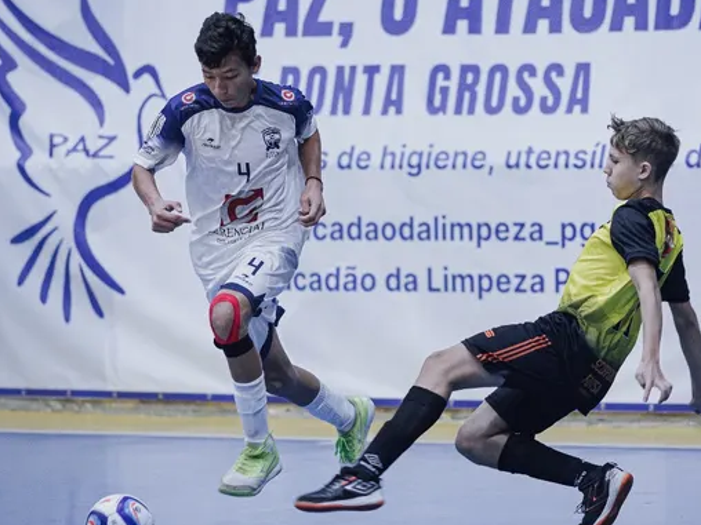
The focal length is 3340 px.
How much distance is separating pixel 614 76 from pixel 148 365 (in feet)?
11.9

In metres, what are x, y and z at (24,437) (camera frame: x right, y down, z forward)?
(-1.96, 1.06, 20.16)

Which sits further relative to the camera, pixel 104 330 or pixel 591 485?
pixel 104 330

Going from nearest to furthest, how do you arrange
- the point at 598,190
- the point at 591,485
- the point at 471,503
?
the point at 591,485 < the point at 471,503 < the point at 598,190

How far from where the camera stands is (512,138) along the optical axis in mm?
20934

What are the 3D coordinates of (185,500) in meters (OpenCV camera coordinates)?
(-0.73, 1.06, 14.89)

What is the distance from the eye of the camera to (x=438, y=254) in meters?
21.0

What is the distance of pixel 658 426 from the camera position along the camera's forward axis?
20.8 meters

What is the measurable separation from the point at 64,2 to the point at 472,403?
400 cm

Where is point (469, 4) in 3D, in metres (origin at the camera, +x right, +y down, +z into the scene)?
(0.76, -1.63, 21.13)

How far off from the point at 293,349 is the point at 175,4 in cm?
243

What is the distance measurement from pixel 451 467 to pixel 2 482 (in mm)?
2567

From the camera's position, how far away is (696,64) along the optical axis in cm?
2048

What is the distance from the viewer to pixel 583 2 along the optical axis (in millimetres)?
20829

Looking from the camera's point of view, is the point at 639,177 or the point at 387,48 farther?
the point at 387,48

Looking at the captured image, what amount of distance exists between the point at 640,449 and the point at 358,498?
23.8 feet

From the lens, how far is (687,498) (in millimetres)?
15086

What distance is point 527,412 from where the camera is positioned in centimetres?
1241

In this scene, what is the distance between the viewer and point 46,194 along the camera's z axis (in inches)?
870

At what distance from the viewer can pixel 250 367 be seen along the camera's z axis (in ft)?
44.6

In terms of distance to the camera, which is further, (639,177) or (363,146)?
(363,146)

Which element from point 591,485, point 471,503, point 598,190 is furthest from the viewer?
point 598,190

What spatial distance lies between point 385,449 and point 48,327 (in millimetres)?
10059
